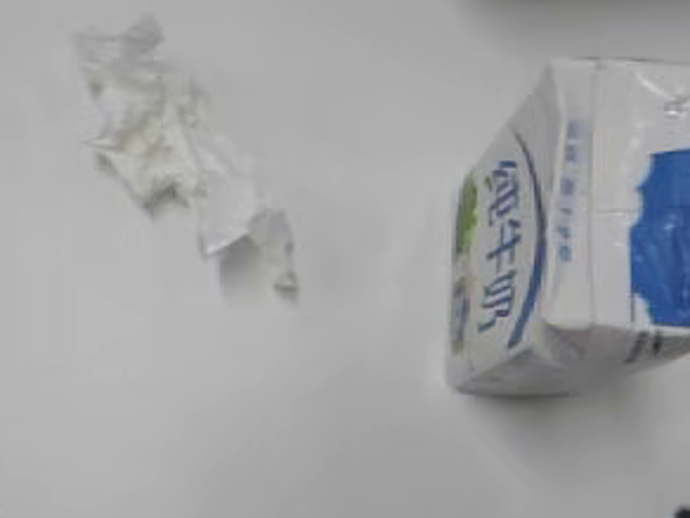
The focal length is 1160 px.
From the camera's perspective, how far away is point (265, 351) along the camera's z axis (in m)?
0.351

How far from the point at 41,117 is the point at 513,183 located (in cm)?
15.5

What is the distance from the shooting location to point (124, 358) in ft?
1.138

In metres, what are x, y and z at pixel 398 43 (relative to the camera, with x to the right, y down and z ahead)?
(0.017, -0.070, 0.382)

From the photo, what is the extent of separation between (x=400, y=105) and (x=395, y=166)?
2.1 cm

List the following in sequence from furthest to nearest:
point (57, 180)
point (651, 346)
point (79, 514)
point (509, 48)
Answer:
1. point (509, 48)
2. point (57, 180)
3. point (79, 514)
4. point (651, 346)

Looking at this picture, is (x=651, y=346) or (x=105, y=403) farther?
(x=105, y=403)

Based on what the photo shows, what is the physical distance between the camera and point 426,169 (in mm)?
371

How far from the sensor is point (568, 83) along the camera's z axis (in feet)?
0.881

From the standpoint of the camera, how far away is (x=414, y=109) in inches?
14.80

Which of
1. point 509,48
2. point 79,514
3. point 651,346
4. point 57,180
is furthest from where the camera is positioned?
point 509,48

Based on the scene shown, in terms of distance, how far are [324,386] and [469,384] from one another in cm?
4.4

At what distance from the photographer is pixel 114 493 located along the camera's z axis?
33.6 centimetres

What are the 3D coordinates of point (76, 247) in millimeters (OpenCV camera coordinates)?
(-83, -4, 355)

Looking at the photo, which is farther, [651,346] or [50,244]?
[50,244]

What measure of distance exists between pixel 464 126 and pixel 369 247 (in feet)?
0.168

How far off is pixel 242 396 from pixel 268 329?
22 millimetres

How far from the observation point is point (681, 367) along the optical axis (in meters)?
0.360

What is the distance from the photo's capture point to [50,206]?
358 millimetres

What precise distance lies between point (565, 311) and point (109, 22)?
194 millimetres

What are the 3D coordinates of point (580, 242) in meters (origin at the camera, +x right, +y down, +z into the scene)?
(0.052, -0.004, 0.261)

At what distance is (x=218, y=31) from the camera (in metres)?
0.378
